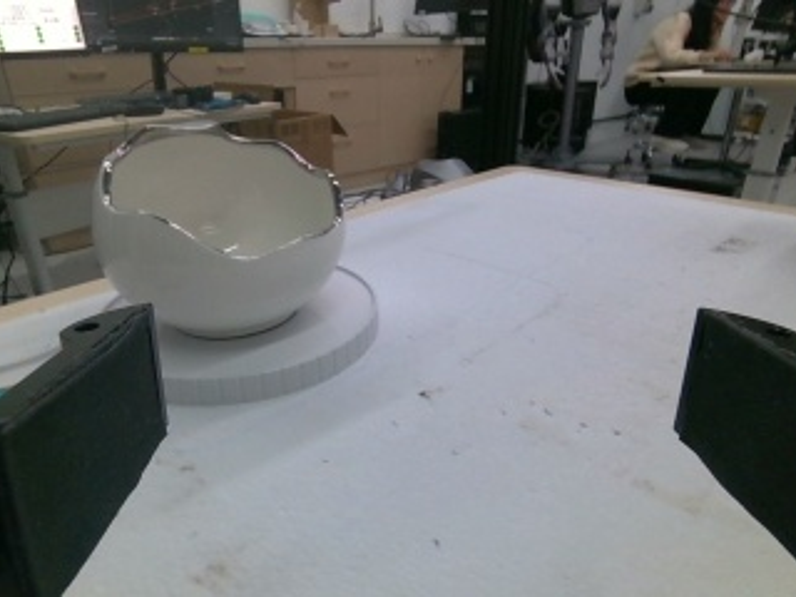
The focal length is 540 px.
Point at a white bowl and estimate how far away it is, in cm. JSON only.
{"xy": [217, 225], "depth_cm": 34.2}
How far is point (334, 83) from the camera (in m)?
2.796
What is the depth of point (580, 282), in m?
0.391
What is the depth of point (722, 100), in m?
3.544
